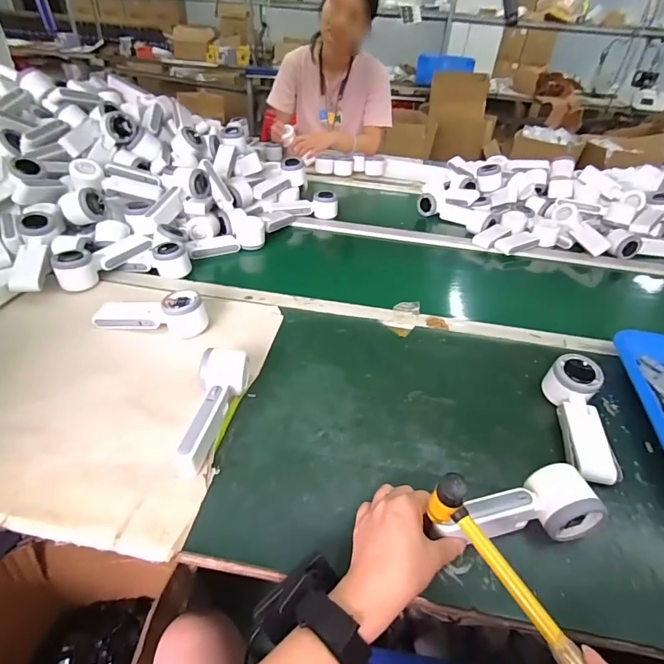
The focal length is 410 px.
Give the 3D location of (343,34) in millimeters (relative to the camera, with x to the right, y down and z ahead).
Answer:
(38, -994, 1383)

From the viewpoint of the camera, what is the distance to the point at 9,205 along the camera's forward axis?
2.439ft

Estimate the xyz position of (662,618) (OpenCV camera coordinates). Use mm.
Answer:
(293, 254, 367)

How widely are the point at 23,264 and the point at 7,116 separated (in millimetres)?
406

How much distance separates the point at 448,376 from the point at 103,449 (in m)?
0.45

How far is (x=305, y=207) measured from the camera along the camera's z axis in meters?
1.00

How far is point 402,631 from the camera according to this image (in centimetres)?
70.9

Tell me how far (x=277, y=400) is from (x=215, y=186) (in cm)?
55.7

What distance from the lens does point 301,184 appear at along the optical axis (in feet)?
3.40

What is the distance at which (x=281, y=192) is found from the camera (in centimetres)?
102.4

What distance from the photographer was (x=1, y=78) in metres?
0.91

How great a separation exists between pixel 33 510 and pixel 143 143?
785 millimetres

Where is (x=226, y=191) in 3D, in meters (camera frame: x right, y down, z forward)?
(-0.227, -0.302, 0.891)

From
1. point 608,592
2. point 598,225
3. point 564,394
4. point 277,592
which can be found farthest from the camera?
point 598,225

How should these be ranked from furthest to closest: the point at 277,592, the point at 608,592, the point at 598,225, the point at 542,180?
the point at 542,180, the point at 598,225, the point at 608,592, the point at 277,592

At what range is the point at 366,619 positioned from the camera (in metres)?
0.30

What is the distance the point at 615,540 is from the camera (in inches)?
16.28

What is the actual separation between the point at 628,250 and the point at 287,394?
0.87 meters

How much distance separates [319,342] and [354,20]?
123.9 cm

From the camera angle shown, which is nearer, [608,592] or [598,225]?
[608,592]

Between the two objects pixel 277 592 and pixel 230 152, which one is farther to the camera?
pixel 230 152

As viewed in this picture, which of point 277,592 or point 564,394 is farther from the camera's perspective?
point 564,394

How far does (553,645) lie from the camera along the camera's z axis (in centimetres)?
29.0
